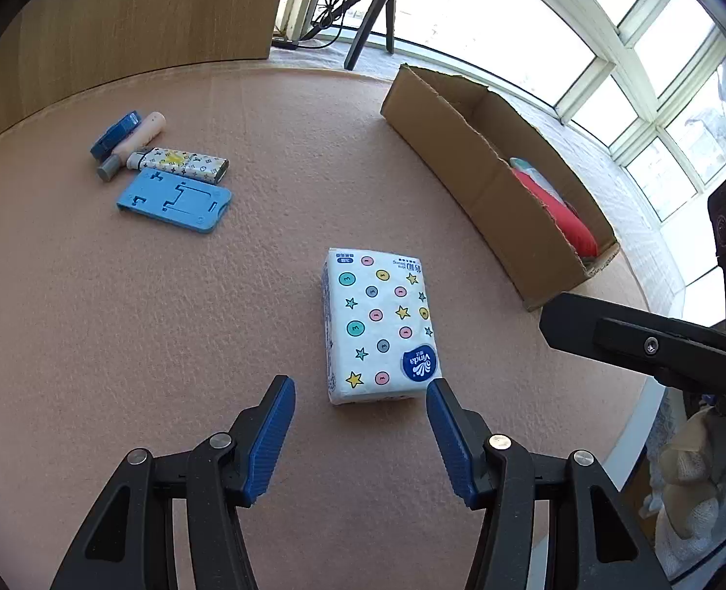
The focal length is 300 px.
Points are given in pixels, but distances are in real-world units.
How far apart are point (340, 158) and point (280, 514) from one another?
247 millimetres

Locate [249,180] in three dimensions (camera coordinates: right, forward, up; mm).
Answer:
(-80, 191, 82)

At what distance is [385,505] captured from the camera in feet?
0.413

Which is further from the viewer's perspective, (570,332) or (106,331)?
(106,331)

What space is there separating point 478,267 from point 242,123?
0.235 metres

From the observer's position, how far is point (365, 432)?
142 mm

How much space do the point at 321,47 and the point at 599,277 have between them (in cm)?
52.1

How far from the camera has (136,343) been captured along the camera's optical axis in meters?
0.122

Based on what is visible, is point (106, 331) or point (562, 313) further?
point (106, 331)

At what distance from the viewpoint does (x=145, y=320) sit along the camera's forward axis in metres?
0.129

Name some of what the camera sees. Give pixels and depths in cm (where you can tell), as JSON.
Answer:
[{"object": "blue phone stand", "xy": [175, 199], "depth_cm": 15.8}, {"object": "wooden panel", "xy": [141, 19]}, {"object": "pinkish table mat", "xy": [213, 311], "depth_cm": 14.5}, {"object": "blue round lid", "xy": [116, 133]}, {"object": "white tissue pack", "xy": [379, 329], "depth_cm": 13.9}, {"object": "patterned lighter", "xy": [185, 163], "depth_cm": 16.8}]

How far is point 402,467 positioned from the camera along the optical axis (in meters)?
0.138

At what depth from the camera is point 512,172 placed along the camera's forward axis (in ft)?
0.615

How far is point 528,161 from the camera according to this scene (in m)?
0.313

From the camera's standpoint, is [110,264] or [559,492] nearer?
[559,492]

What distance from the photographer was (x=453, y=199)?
252mm

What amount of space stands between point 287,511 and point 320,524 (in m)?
0.018

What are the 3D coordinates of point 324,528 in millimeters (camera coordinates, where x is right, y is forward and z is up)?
(-19, 112, -113)
